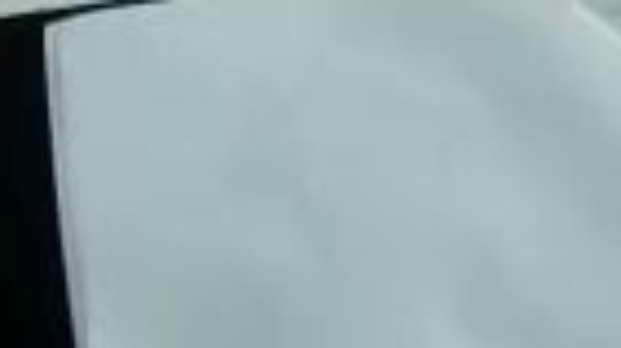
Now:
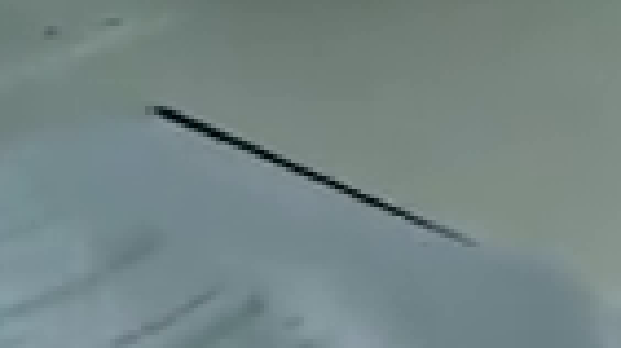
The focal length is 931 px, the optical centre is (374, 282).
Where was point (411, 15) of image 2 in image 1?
out of view
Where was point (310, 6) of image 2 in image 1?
out of view
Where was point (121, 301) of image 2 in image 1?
out of view
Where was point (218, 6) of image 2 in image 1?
out of view
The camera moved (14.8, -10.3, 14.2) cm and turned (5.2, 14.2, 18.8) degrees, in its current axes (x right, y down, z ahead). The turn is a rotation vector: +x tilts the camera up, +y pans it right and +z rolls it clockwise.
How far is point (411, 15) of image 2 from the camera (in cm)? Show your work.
Match in image 1: out of view, so can't triangulate
Depth ≈ 42.8 cm
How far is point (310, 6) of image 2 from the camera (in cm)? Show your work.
Match in image 1: out of view, so can't triangulate
Depth ≈ 45.1 cm
